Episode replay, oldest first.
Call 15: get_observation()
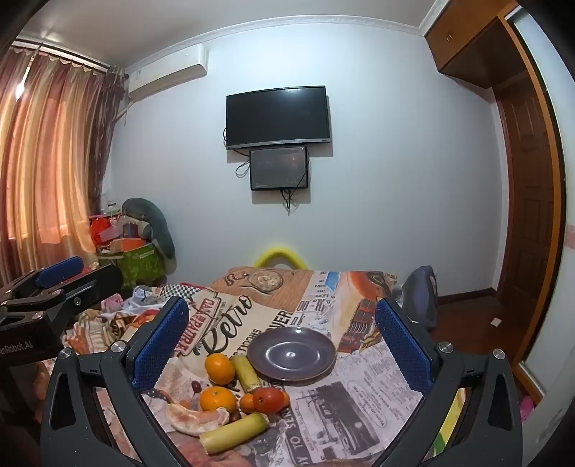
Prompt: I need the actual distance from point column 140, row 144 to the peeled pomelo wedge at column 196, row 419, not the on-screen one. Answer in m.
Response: 2.126

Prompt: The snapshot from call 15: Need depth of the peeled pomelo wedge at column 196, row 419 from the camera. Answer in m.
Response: 0.239

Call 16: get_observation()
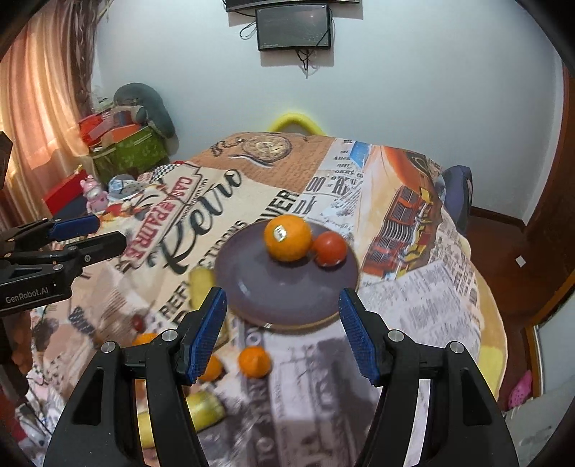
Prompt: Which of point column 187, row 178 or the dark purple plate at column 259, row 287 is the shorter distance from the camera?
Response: dark purple plate at column 259, row 287

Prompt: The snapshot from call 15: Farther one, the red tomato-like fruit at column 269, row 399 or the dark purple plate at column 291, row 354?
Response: dark purple plate

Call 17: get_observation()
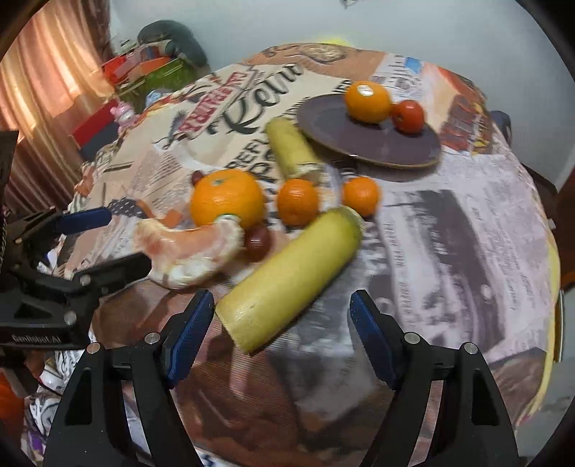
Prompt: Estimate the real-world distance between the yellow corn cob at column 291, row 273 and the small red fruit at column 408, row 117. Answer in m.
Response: 0.254

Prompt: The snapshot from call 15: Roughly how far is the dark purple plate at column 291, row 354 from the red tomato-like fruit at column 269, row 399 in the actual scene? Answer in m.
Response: 0.188

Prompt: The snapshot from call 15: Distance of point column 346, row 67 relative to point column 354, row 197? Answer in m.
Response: 1.045

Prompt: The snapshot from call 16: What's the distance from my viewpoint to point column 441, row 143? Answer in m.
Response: 1.025

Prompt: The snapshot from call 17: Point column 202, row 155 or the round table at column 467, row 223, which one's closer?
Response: round table at column 467, row 223

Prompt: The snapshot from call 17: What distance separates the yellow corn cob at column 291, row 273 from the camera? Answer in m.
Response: 0.119

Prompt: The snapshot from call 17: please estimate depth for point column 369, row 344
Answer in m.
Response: 0.082

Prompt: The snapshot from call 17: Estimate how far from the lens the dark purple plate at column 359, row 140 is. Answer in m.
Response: 0.235

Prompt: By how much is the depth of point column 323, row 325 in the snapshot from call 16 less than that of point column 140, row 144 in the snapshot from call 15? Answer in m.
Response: 1.371

